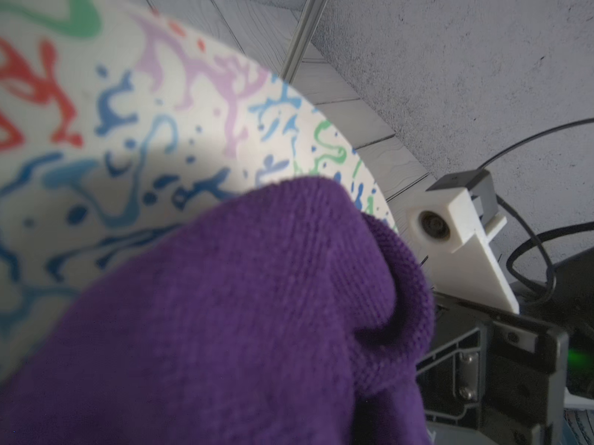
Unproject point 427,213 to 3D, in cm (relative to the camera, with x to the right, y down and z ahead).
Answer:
(7.4, -0.5, 14.1)

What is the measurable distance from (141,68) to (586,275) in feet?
0.82

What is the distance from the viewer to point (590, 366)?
0.18 m

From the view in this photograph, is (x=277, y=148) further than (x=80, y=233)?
Yes

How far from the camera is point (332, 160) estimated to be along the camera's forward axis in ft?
0.29

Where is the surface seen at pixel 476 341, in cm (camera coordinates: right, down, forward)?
(9.8, 6.1, 13.1)

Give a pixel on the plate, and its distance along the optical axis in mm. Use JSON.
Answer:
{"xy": [92, 134], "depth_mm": 50}

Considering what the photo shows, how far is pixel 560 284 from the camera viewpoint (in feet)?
0.55

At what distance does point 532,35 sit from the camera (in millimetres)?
430

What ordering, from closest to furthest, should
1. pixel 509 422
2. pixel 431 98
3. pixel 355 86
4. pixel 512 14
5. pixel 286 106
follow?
1. pixel 286 106
2. pixel 509 422
3. pixel 512 14
4. pixel 431 98
5. pixel 355 86

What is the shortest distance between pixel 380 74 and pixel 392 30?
0.08 m

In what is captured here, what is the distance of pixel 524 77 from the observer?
45.6 centimetres

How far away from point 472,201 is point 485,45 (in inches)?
20.55

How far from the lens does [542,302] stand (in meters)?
0.17

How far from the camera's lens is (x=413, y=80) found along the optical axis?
1.843 ft

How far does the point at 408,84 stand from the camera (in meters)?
0.57

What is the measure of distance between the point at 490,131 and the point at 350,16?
15.20 inches

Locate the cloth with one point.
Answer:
(228, 307)

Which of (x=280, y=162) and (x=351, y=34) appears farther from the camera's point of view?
(x=351, y=34)
